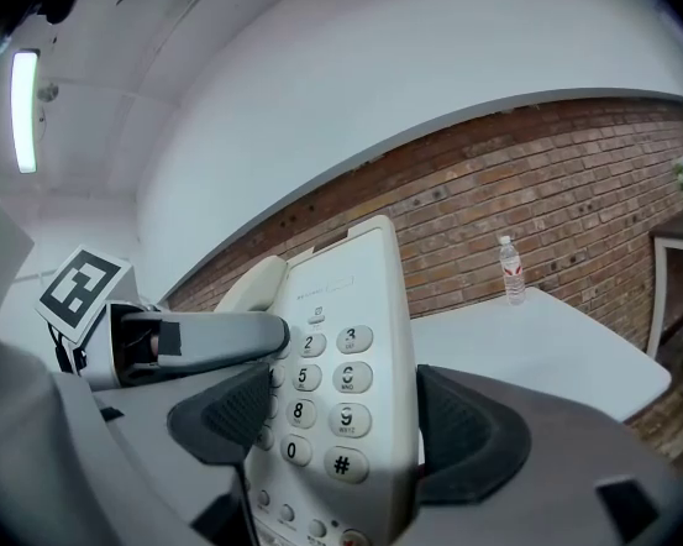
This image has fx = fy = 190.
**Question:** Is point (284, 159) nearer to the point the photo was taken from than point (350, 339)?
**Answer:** no

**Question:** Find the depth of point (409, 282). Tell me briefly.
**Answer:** From where the picture was taken, point (409, 282) is about 76.7 centimeters away.

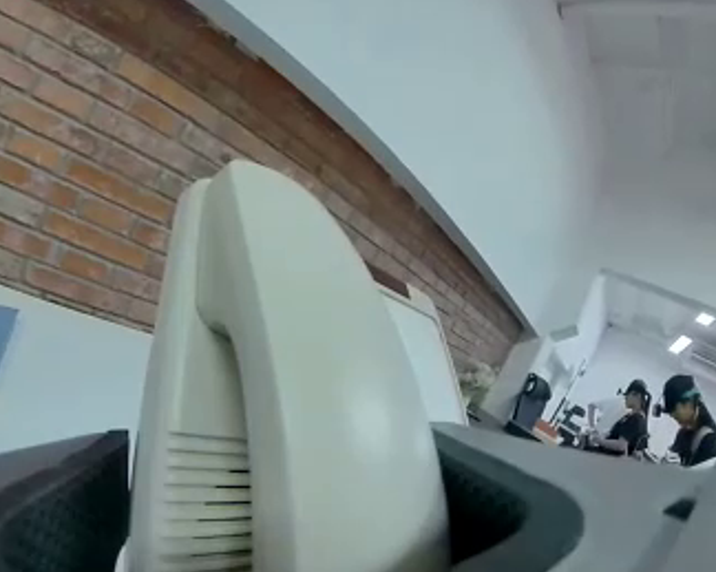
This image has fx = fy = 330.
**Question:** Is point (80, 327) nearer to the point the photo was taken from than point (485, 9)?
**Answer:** yes

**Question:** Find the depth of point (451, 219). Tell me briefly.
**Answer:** From where the picture was taken, point (451, 219) is about 117.5 centimeters away.

